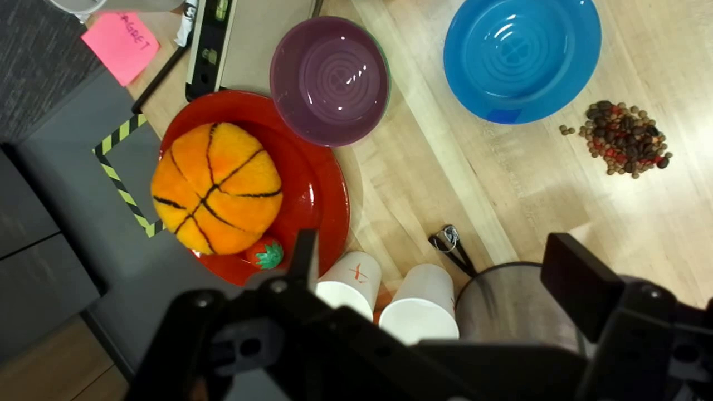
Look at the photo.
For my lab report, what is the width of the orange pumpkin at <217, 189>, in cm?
About 13.6 cm.
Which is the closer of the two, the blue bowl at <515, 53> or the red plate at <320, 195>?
The blue bowl.
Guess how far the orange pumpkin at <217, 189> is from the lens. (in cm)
About 41.5 cm.
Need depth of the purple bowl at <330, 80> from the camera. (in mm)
About 430 mm.
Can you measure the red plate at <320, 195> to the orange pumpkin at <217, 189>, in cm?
About 12.2 cm.
